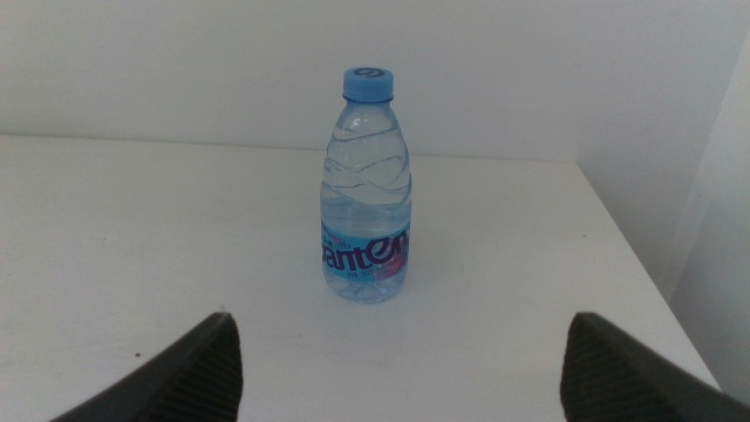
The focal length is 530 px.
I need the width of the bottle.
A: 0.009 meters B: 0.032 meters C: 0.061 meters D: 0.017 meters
C
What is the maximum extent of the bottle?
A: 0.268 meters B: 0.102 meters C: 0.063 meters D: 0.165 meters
D
